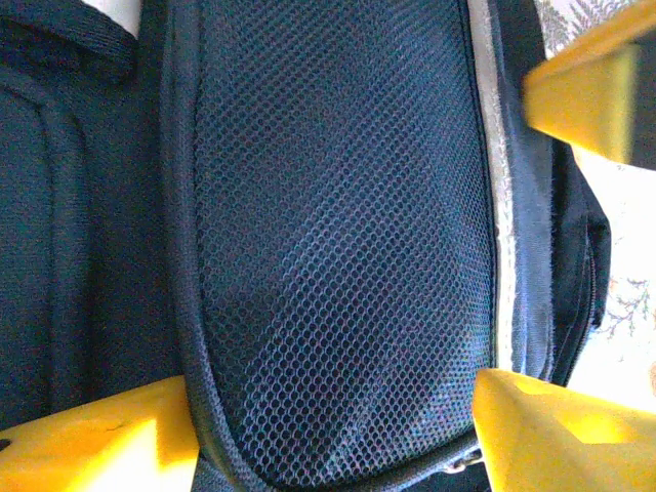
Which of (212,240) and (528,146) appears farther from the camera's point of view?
(528,146)

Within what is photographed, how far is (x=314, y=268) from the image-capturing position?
0.095m

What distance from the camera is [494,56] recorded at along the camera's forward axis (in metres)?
0.137

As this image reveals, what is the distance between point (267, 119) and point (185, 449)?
2.96 inches

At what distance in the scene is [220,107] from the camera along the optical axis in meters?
0.091

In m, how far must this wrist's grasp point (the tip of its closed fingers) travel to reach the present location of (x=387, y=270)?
0.033

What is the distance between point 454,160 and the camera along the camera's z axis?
12.5 centimetres

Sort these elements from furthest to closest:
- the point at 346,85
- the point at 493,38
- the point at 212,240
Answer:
the point at 493,38 → the point at 346,85 → the point at 212,240

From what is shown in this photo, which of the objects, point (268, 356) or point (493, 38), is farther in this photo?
point (493, 38)

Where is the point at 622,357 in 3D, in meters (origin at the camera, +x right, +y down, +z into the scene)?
(0.225, 0.086, 0.305)

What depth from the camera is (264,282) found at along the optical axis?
0.088 metres

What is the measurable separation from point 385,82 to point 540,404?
89mm

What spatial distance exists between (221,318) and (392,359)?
4.5 cm

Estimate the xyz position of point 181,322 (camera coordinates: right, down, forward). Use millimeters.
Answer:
(-30, 15, 79)

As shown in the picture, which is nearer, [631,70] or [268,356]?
[268,356]

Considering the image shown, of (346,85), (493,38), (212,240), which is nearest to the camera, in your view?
(212,240)

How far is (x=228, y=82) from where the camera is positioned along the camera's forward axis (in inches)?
3.64

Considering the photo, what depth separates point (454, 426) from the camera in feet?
0.356

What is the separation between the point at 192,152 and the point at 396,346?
68 millimetres

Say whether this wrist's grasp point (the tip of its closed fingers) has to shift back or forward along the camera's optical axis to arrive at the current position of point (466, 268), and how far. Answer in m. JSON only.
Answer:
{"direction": "forward", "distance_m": 0.026}

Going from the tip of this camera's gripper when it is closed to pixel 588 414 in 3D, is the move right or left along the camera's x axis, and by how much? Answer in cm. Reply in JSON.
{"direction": "right", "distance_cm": 4.4}

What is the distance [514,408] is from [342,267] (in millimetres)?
47

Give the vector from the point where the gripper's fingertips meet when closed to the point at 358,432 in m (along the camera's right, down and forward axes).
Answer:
(0.005, 0.010, 0.001)

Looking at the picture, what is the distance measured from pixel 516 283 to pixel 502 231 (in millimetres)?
18

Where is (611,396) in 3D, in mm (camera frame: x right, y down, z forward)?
(206, 110, 290)

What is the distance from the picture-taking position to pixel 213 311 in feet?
0.273

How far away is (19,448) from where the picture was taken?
63mm
